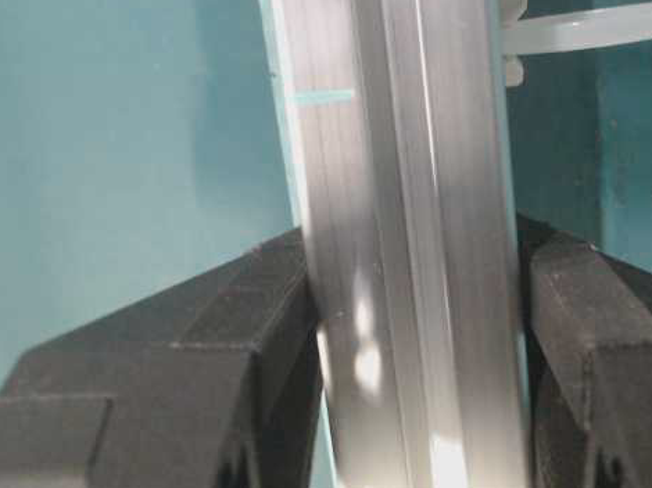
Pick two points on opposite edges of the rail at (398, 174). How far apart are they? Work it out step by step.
Real span: about 2.8 cm
Opposite edges: (296, 183), (507, 165)
Span in the image = sqrt((507 - 296)^2 + (183 - 165)^2) = 212 px
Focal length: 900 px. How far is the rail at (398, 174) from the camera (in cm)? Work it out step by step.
Depth = focal length * real span / span in the image = 900 * 2.8 / 212 = 11.9 cm
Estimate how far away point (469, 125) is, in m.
0.116
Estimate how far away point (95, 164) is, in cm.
17.7
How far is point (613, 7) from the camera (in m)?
0.160
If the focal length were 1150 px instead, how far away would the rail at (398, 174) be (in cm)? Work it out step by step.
Depth = focal length * real span / span in the image = 1150 * 2.8 / 212 = 15.2 cm
